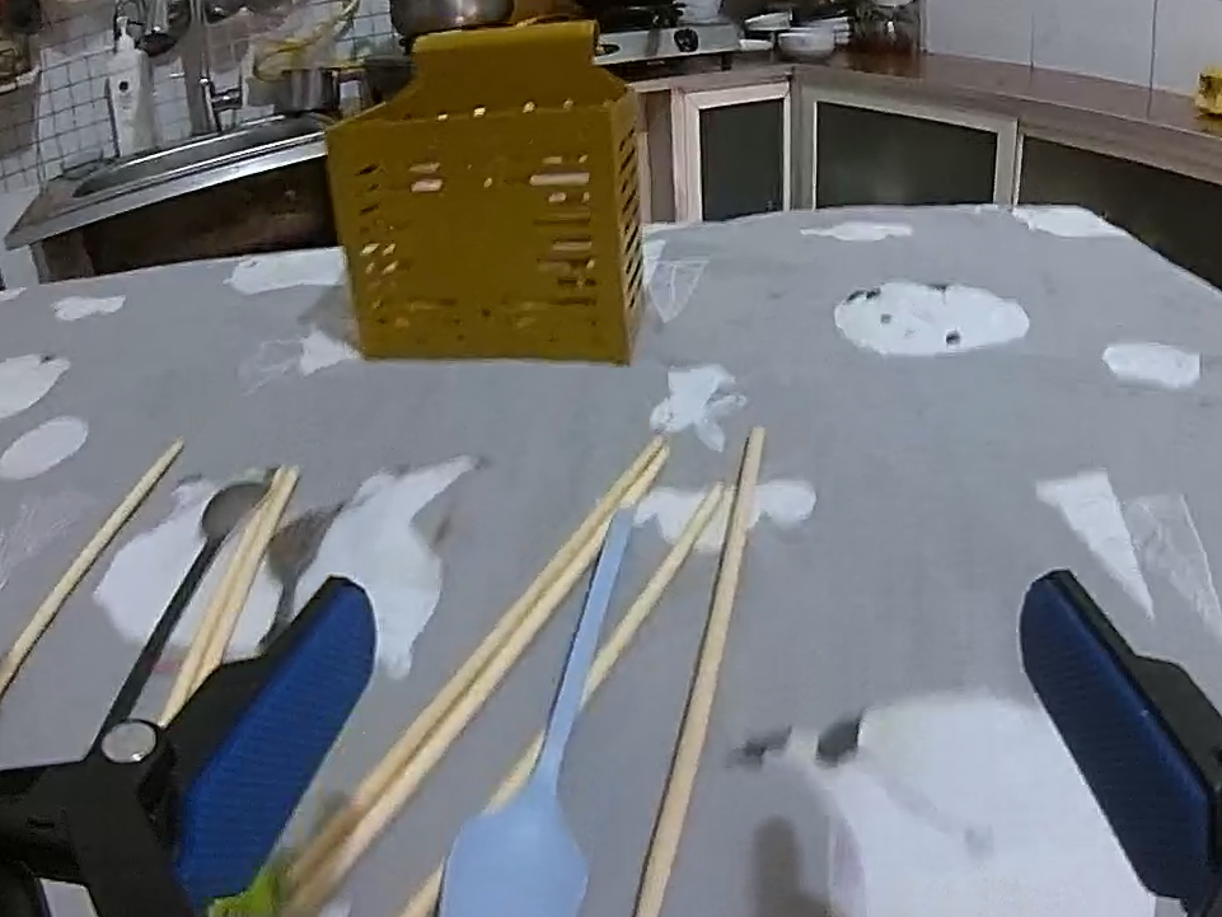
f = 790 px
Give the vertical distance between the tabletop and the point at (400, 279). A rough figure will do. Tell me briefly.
It's 4 centimetres up.
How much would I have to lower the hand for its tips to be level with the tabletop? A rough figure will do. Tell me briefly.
The tips are 9 centimetres up.
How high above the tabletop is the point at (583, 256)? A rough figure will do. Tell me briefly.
It's 5 centimetres up.
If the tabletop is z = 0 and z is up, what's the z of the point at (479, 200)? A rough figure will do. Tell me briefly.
Its height is 8 centimetres.
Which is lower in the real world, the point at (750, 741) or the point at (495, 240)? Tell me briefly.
The point at (750, 741) is lower.
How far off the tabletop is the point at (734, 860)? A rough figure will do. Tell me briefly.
Its height is 0 centimetres.
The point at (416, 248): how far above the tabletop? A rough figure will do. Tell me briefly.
Its height is 6 centimetres.
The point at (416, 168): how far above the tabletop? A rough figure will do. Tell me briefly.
Its height is 10 centimetres.
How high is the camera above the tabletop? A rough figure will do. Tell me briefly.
It's 18 centimetres up.
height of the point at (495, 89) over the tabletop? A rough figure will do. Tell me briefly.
Its height is 13 centimetres.
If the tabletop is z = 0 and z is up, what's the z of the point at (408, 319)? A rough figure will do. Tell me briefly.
It's 2 centimetres up.
